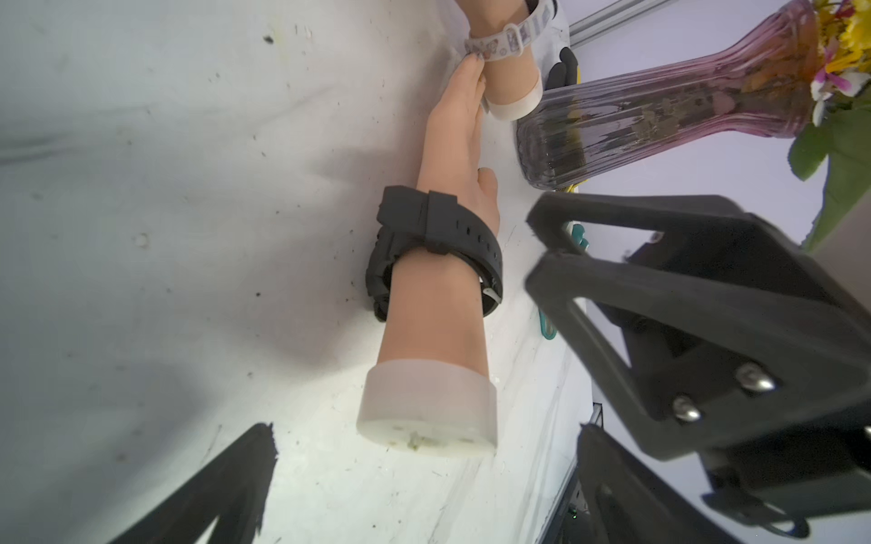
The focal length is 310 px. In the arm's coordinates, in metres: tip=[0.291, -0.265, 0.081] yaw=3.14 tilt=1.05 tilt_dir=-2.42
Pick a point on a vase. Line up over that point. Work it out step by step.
Vase: at (597, 125)
Where the gripper would land: (426, 440)
Gap right in the image ≈ 0.261 m
Gap up in the image ≈ 0.217 m
Image right, in the arm's axes = (cos(yaw), sin(yaw)) = (cos(3.14), sin(3.14)) = (-1.000, 0.002)
Image up, in the arm's axes = (-sin(yaw), cos(yaw)) = (-0.002, -1.000)
Move = gap right * image right + gap up * image up = 0.261 * (-1.000, 0.002) + 0.217 * (-0.002, -1.000) = (-0.261, -0.216) m
Goal = tip + move = (0.291, -0.265) + (-0.261, -0.216) = (0.030, -0.481) m
Length of the move = sqrt((-0.261)^2 + (-0.216)^2) = 0.339 m
Lined up before moving (within 0.02 m)? 0.339 >= 0.02, so no
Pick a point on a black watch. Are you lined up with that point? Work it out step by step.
Black watch: at (424, 220)
Where the gripper would land: (426, 440)
Gap right in the image ≈ 0.016 m
Gap up in the image ≈ 0.072 m
Image right, in the arm's axes = (cos(yaw), sin(yaw)) = (cos(3.14), sin(3.14)) = (-1.000, 0.002)
Image up, in the arm's axes = (-sin(yaw), cos(yaw)) = (-0.002, -1.000)
Move = gap right * image right + gap up * image up = 0.016 * (-1.000, 0.002) + 0.072 * (-0.002, -1.000) = (-0.016, -0.072) m
Goal = tip + move = (0.291, -0.265) + (-0.016, -0.072) = (0.275, -0.337) m
Length of the move = sqrt((-0.016)^2 + (-0.072)^2) = 0.074 m
Lined up (within 0.02 m)? 0.074 >= 0.02, so no
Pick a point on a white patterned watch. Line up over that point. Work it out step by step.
White patterned watch: at (506, 44)
Where the gripper would land: (426, 440)
Gap right in the image ≈ 0.106 m
Gap up in the image ≈ 0.211 m
Image right, in the arm's axes = (cos(yaw), sin(yaw)) = (cos(3.14), sin(3.14)) = (-1.000, 0.002)
Image up, in the arm's axes = (-sin(yaw), cos(yaw)) = (-0.002, -1.000)
Move = gap right * image right + gap up * image up = 0.106 * (-1.000, 0.002) + 0.211 * (-0.002, -1.000) = (-0.106, -0.211) m
Goal = tip + move = (0.291, -0.265) + (-0.106, -0.211) = (0.185, -0.476) m
Length of the move = sqrt((-0.106)^2 + (-0.211)^2) = 0.236 m
Lined up before moving (within 0.02 m)? 0.236 >= 0.02, so no
